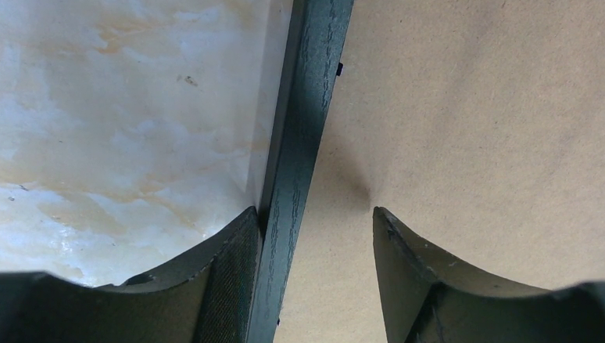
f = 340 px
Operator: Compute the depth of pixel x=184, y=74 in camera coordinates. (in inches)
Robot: roughly 4.5 inches
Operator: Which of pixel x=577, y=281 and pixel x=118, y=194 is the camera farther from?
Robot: pixel x=577, y=281
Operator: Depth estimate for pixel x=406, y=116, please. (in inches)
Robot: roughly 5.7 inches
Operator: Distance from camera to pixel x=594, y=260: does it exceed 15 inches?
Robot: no
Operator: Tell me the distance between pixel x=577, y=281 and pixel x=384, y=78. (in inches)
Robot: roughly 10.2 inches
